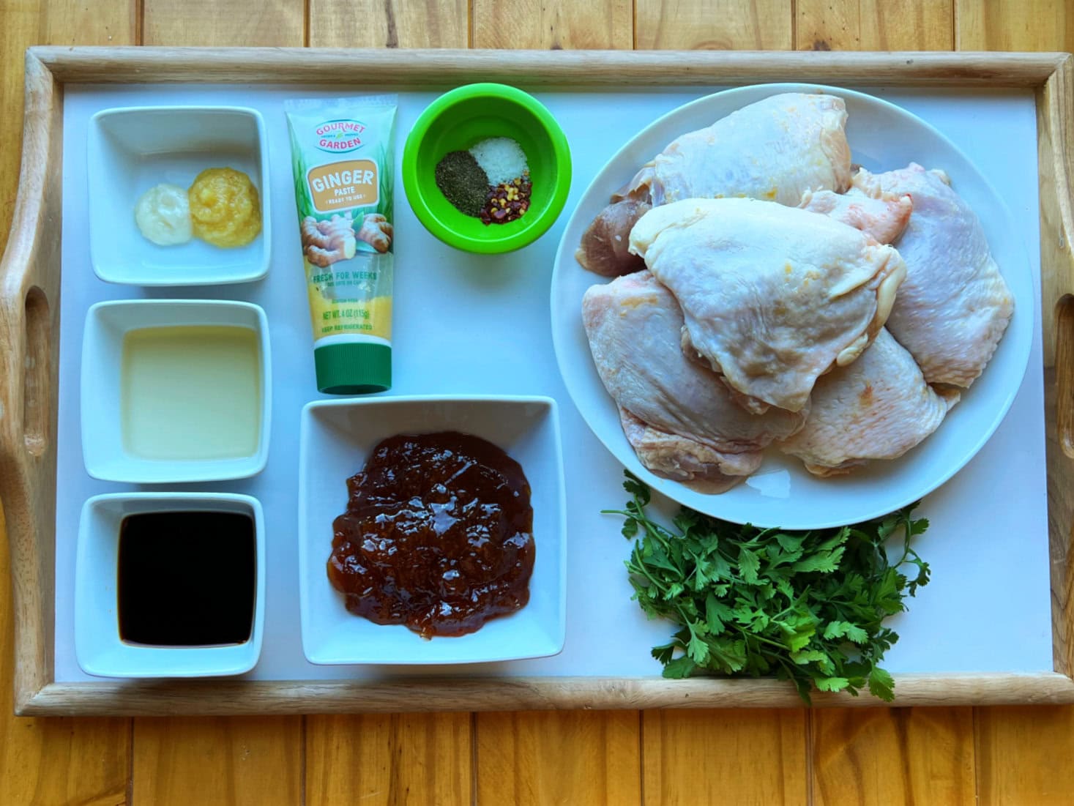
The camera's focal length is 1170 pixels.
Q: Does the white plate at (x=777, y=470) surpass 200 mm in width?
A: yep
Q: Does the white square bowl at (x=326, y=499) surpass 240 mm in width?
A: nope
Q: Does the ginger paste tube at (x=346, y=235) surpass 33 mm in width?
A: yep
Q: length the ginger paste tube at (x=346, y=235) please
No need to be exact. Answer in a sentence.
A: Based on the photo, the length of the ginger paste tube at (x=346, y=235) is estimated at 166 mm.
